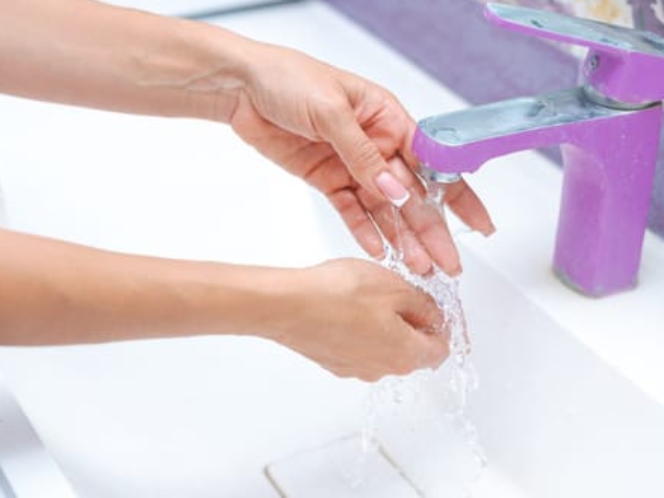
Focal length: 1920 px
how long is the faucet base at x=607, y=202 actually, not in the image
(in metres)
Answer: 0.10m
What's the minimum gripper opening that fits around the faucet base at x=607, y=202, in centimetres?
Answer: 5cm
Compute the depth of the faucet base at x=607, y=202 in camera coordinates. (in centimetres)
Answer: 103cm
